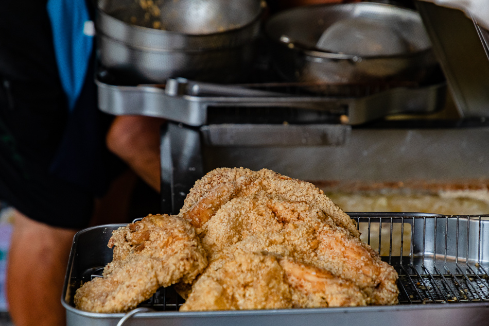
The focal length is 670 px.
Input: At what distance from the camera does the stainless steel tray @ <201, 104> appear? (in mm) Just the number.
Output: 925
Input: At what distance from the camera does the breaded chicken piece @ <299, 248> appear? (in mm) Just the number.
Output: 599
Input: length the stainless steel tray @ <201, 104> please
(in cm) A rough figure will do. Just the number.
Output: 49
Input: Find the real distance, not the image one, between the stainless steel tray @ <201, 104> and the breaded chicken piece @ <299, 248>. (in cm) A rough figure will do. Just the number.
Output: 38
